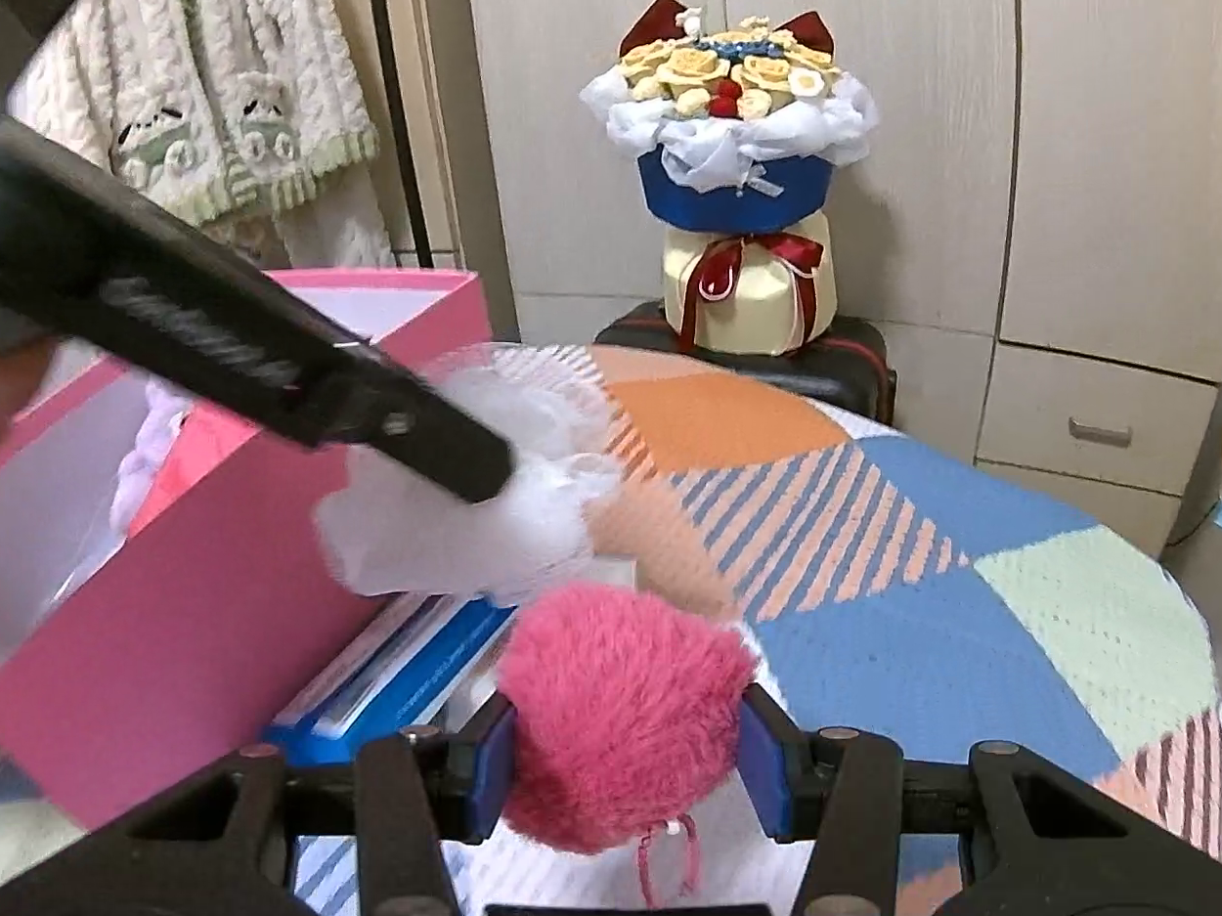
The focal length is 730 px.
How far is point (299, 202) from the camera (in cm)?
100.8
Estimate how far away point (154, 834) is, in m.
0.067
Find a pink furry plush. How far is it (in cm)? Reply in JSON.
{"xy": [623, 689], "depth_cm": 13.1}
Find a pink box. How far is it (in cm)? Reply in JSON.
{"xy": [215, 615], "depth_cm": 22.9}
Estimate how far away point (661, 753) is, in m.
0.130
